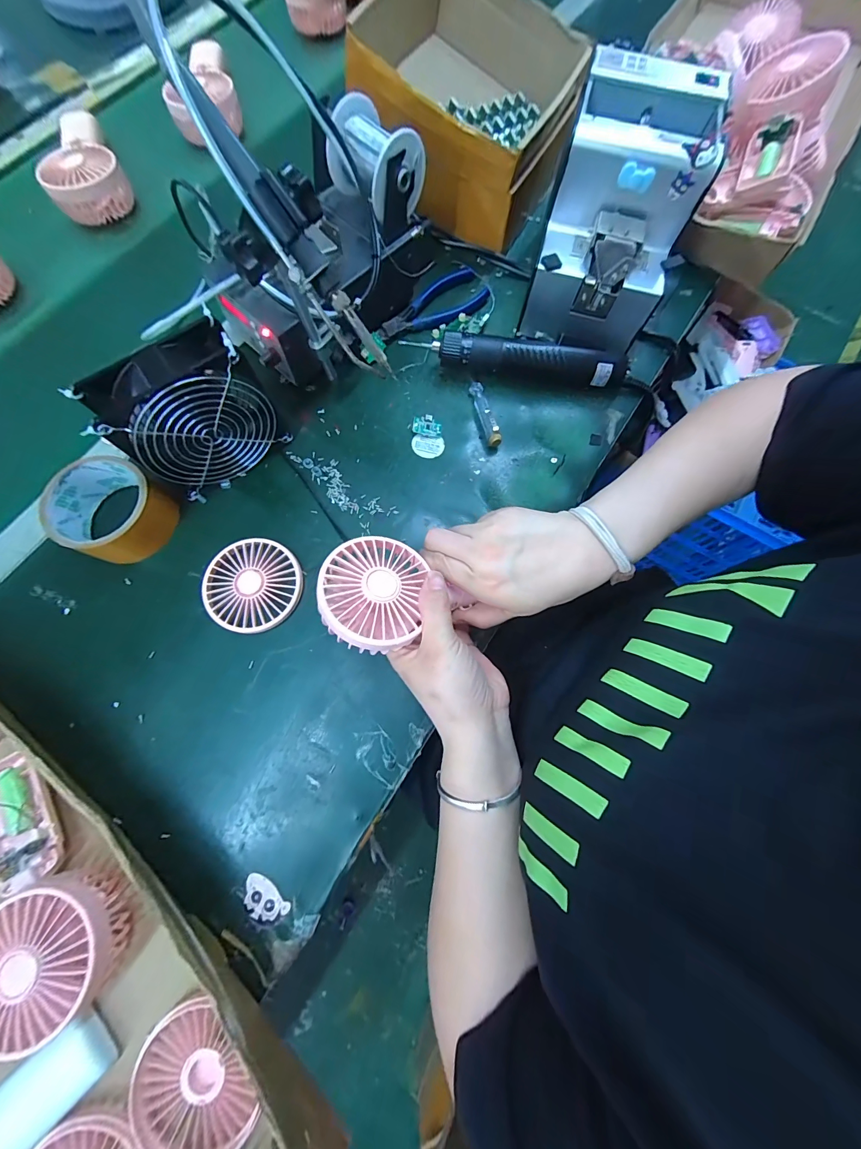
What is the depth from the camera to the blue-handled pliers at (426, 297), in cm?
42.5
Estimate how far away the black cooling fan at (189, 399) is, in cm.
32.7
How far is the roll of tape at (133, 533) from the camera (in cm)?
34.0
